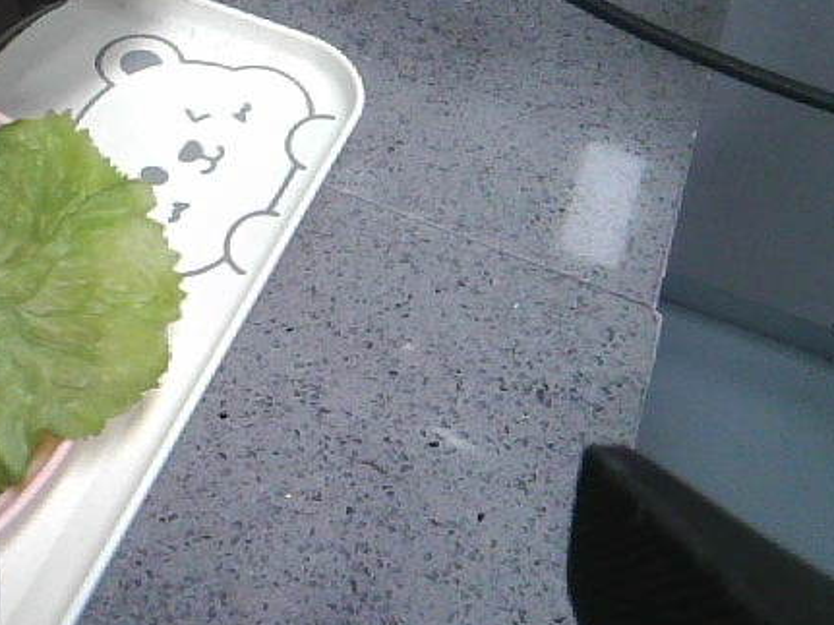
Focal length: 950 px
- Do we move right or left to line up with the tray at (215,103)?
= left
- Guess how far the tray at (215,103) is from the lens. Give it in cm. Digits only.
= 38.0
